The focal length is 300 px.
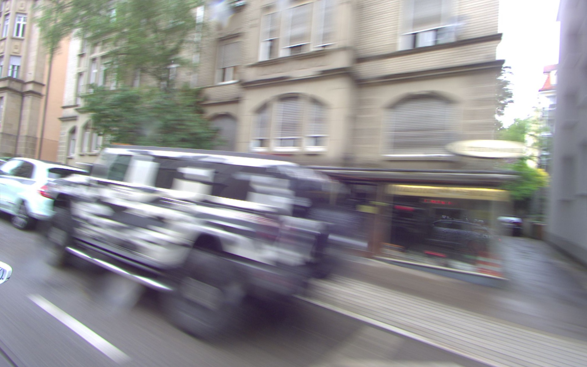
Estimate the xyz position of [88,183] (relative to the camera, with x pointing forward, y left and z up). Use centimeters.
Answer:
(442, 303, 12)

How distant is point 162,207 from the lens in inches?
141

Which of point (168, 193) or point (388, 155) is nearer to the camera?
point (168, 193)

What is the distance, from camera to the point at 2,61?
2401cm

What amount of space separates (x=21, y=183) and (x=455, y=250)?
1087cm

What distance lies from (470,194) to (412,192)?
1362 millimetres

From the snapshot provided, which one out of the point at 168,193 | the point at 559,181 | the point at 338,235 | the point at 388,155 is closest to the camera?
the point at 338,235

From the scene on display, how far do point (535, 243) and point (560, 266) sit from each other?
7421 mm

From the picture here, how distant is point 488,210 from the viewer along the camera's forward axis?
26.4 ft

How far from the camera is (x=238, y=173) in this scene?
3192 mm

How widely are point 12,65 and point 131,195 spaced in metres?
29.8

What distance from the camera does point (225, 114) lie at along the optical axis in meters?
13.9

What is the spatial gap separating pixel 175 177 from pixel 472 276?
693 cm

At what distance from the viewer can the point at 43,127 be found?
23.9 m

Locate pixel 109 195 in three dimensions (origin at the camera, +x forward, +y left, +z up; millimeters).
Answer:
(4100, 2514, -45)

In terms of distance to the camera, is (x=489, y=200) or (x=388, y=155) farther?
(x=388, y=155)

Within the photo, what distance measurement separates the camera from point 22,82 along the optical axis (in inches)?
924

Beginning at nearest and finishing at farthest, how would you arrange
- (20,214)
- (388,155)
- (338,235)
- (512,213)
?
(338,235)
(20,214)
(388,155)
(512,213)

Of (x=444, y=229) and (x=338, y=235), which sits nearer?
(x=338, y=235)

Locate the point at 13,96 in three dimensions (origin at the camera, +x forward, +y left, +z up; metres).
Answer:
(23.21, 21.61, 7.08)

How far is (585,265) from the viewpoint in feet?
35.2

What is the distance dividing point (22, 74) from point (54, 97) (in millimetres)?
2729

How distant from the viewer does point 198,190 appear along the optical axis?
3.42 meters
